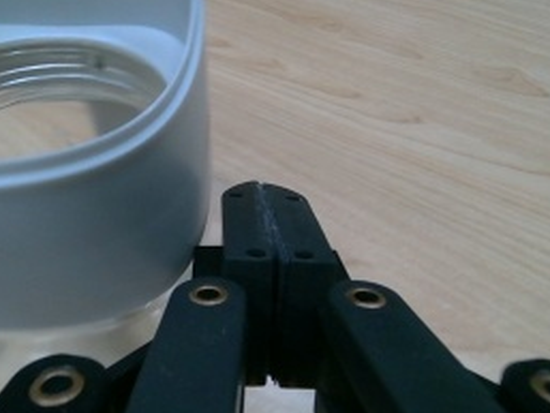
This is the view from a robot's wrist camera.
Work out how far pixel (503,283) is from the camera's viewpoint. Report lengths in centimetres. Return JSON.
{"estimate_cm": 17.9}

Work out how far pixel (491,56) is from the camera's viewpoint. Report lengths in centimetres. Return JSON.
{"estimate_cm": 28.8}

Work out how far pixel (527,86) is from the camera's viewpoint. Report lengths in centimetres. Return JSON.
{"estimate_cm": 26.9}

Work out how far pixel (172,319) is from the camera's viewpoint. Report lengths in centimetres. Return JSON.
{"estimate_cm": 6.6}

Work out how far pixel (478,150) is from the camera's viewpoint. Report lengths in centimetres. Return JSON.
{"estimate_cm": 22.8}

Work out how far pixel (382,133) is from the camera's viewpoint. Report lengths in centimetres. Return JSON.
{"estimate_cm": 23.2}

